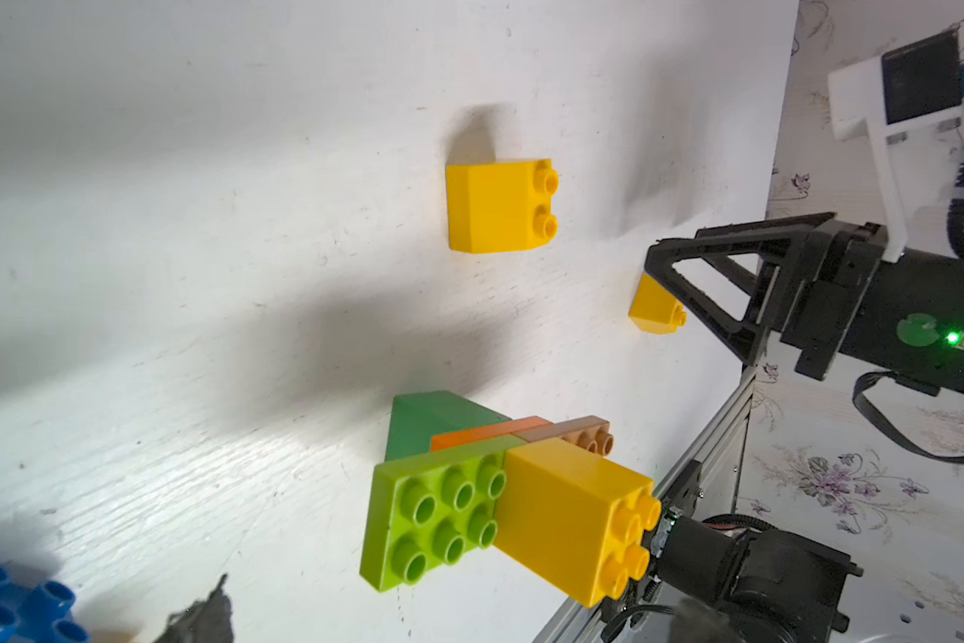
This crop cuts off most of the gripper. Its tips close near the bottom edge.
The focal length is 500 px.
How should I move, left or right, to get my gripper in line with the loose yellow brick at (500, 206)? right
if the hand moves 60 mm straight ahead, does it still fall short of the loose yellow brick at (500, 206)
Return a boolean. true
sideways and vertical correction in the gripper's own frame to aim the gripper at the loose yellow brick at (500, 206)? right by 20 mm, up by 47 mm
